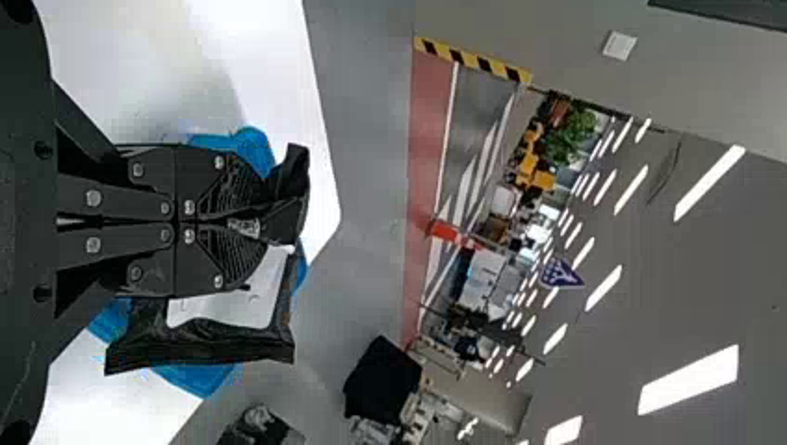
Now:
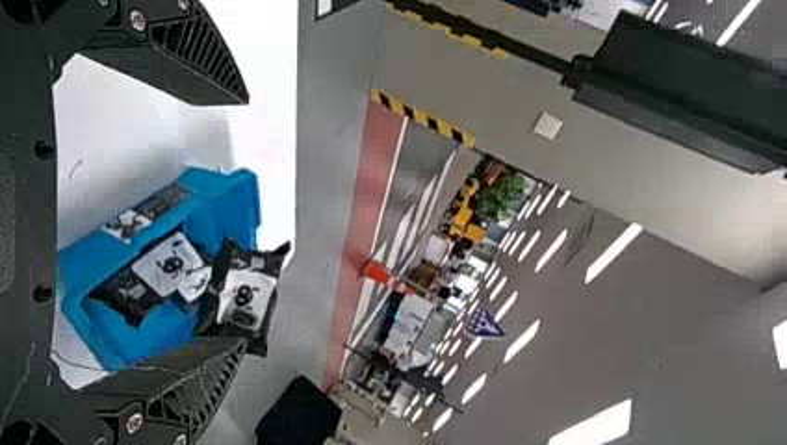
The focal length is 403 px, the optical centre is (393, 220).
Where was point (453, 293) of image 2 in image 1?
[526, 245]
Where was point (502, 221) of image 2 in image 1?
[572, 164]
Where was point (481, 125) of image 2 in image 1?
[539, 57]
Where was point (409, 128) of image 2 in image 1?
[460, 76]
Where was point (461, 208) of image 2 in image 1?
[526, 155]
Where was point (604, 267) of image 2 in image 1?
[695, 203]
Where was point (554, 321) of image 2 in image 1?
[640, 266]
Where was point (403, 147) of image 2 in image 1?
[457, 97]
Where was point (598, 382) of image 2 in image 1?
[696, 327]
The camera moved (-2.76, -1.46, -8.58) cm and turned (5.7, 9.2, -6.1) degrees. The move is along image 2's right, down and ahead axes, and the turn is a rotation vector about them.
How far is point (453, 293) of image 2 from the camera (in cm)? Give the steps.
Match in image 1: (526, 245)
Lens distortion: small
With the camera's turn undone = (526, 245) rotated by (-5.7, -9.2, 6.1) degrees = (453, 294)
Shift in y = 294 - 293 = 1 px, too small to triangulate
Depth: about 975.1 cm
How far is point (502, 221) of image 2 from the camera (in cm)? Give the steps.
Match in image 1: (572, 164)
Lens distortion: small
With the camera's turn undone = (572, 164) rotated by (-5.7, -9.2, 6.1) degrees = (501, 221)
Shift in x = 501 - 502 = -1 px, too small to triangulate
Depth: about 1129.0 cm
